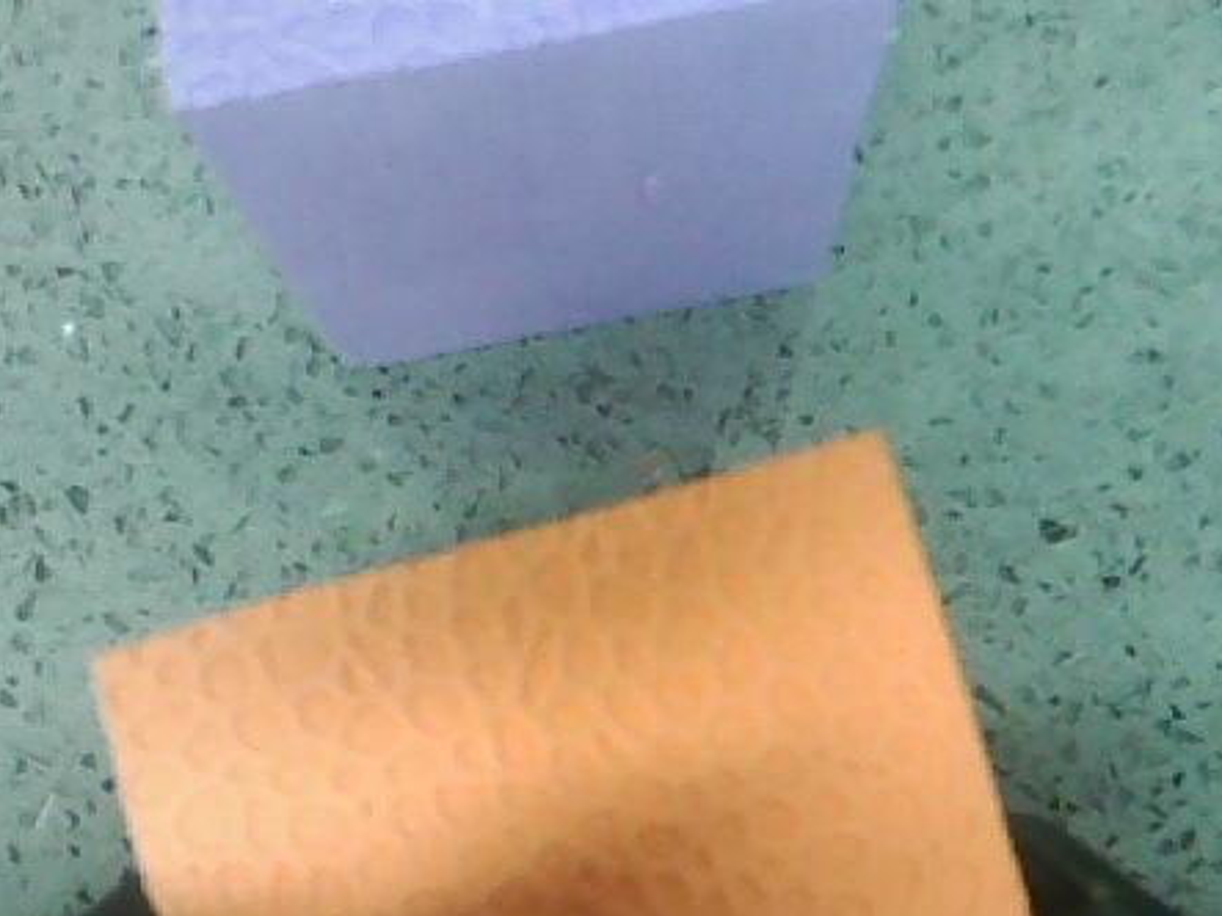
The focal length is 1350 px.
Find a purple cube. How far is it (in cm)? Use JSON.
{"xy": [462, 172], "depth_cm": 12.6}
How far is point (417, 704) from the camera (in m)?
0.092
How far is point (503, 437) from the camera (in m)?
0.164
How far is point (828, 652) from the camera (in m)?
0.093
